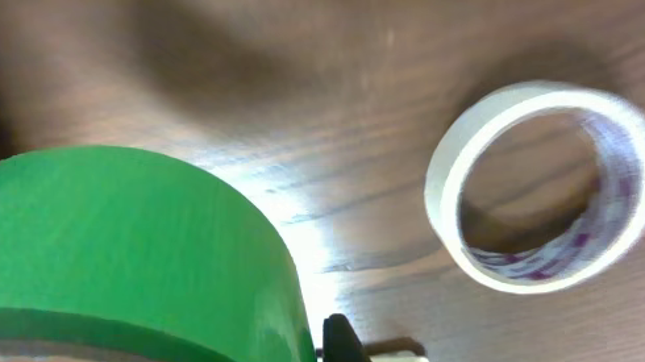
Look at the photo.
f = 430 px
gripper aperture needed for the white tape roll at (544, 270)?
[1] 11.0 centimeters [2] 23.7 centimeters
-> 1
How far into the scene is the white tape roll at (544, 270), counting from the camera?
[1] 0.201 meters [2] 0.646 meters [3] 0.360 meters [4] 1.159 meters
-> 1
